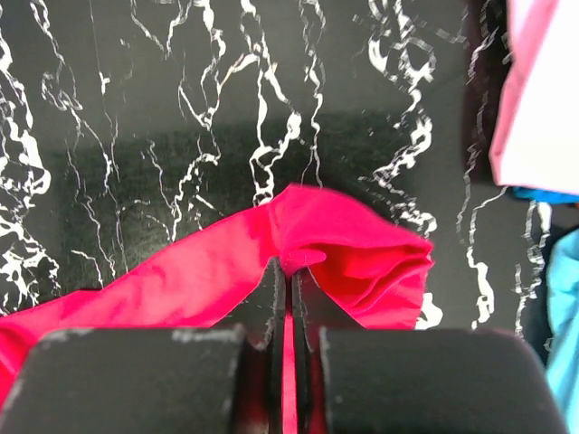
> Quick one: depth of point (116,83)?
11.3 in
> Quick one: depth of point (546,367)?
11.9 in
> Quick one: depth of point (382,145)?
11.6 in
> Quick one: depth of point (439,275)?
11.9 in
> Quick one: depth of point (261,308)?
3.6 in
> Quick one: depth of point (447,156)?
11.6 in
